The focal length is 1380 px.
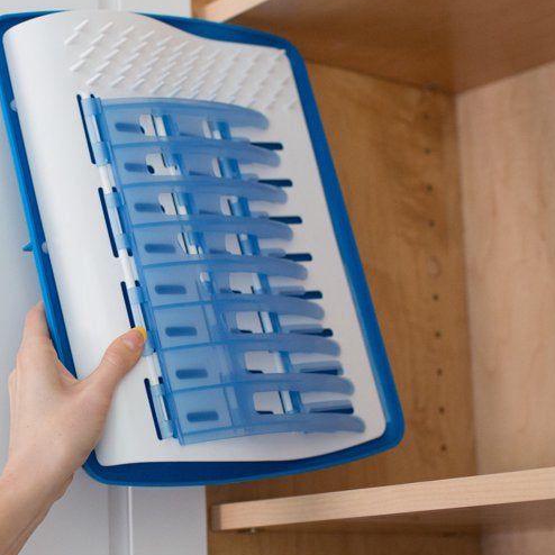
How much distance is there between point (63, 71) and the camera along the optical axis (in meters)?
1.12

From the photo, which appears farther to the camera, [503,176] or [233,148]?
[503,176]

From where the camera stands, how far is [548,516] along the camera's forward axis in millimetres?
1153

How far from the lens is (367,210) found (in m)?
1.39

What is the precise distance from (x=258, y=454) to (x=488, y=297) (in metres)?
0.44

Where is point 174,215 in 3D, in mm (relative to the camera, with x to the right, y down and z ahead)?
(-83, -50, 1115)

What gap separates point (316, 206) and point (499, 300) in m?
0.31

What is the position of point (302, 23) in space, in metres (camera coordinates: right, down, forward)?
(0.02, -0.24, 1.30)

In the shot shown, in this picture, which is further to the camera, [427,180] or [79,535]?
[427,180]

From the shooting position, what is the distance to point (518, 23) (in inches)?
51.9

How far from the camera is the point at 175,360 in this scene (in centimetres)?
107

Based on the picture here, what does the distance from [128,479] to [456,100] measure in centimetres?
63

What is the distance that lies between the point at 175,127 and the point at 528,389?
48cm

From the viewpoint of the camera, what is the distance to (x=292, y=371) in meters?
1.12

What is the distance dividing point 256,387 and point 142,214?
0.17 metres

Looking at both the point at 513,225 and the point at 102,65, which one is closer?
the point at 102,65

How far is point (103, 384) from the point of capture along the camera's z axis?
40.5 inches

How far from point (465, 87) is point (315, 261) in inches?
15.6

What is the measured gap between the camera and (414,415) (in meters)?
1.38

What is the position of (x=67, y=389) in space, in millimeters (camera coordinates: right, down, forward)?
(-159, 85, 1040)

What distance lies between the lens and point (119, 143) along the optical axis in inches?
43.7
